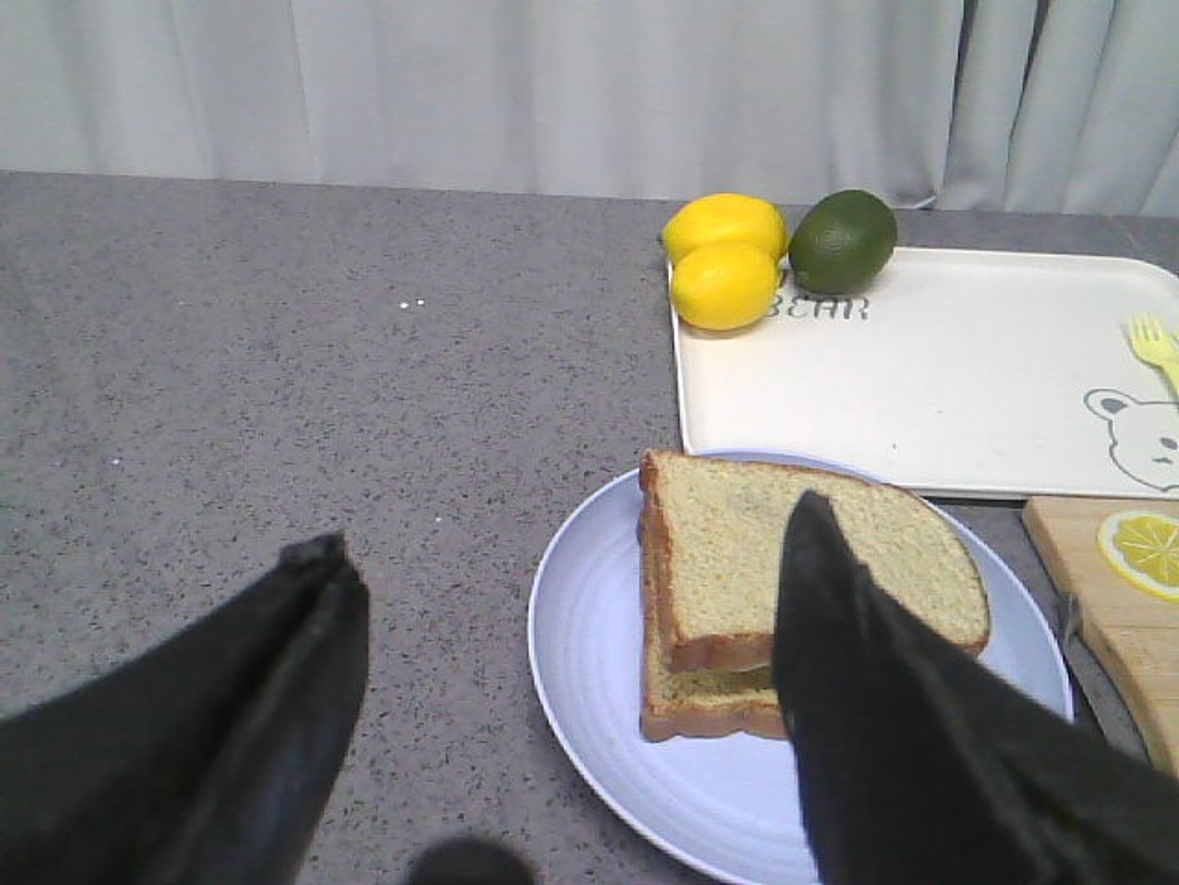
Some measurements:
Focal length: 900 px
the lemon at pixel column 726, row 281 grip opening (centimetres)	7
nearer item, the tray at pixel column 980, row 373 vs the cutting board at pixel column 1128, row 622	cutting board
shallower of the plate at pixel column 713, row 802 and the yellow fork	plate
